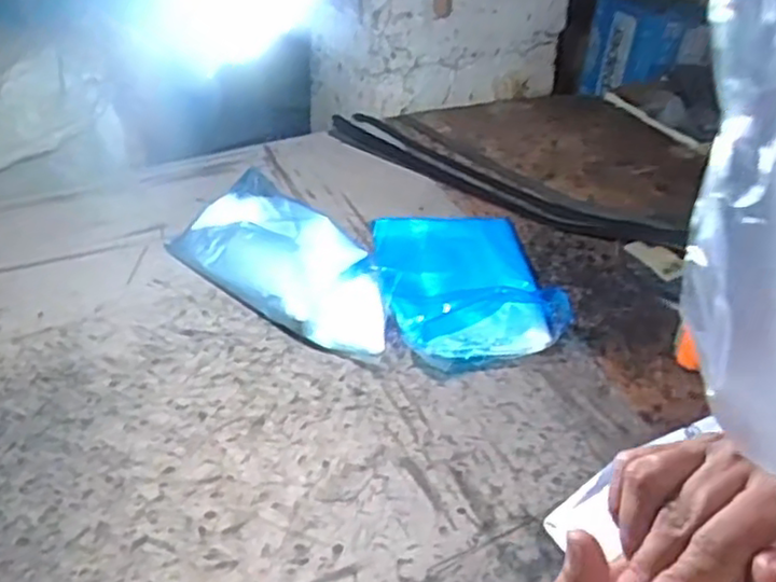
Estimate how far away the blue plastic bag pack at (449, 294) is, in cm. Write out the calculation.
Opposite edges: (380, 295), (567, 295)
Actual size ≈ 27.6 cm
Size in pixels = 567 - 380 = 187 px
Focal length ≈ 750 px
Distance = focal length × actual size / size in pixels = 750 × 27.6 / 187 = 110.7 cm
